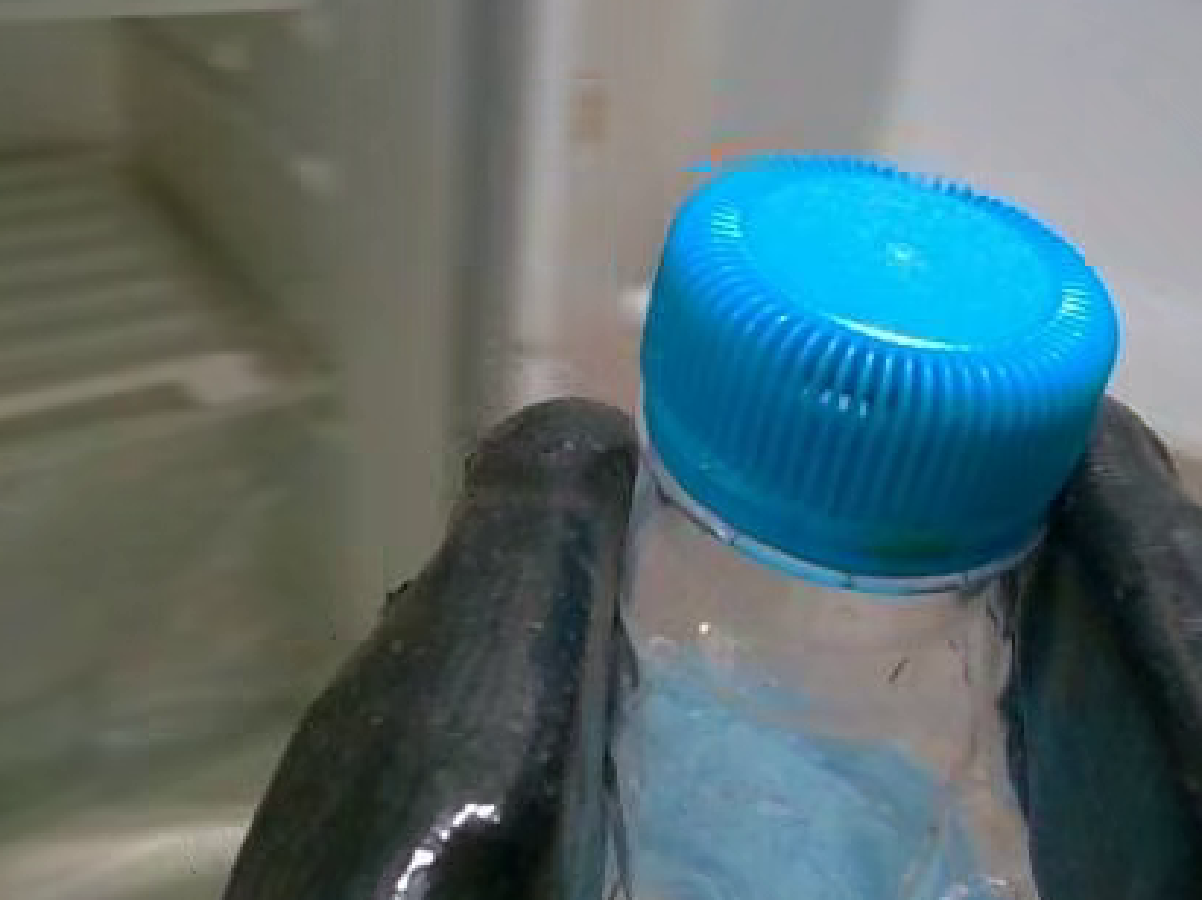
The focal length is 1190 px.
Input: Let's figure out how wide the blue cap is. Use cm.
Output: 3.0 cm
